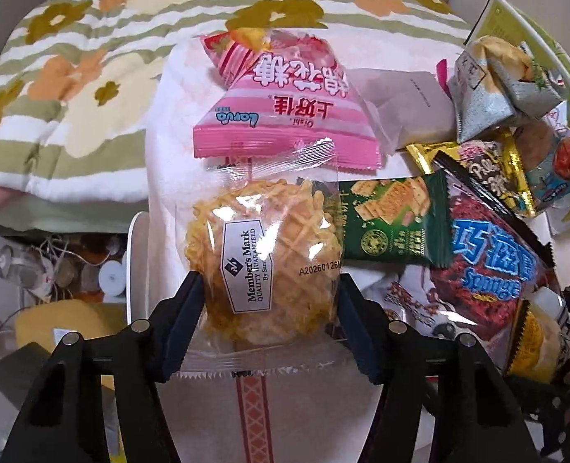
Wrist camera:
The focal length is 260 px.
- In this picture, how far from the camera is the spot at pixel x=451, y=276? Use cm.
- about 10.6 centimetres
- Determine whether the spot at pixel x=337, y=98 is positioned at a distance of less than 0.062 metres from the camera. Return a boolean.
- false
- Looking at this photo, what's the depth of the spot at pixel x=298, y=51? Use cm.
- about 14.6 centimetres
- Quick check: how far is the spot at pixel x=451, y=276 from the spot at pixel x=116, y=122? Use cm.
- about 54.4 centimetres
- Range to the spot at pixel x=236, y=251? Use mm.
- about 110 millimetres
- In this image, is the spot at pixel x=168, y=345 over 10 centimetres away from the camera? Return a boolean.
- false
